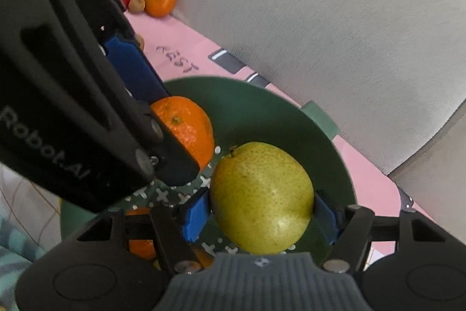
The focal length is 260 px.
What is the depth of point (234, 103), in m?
0.202
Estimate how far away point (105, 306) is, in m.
0.038
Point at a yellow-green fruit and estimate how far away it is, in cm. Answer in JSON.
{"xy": [262, 192], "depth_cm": 11.6}
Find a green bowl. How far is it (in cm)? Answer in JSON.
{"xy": [245, 112], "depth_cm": 20.7}
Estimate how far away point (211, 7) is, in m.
0.315
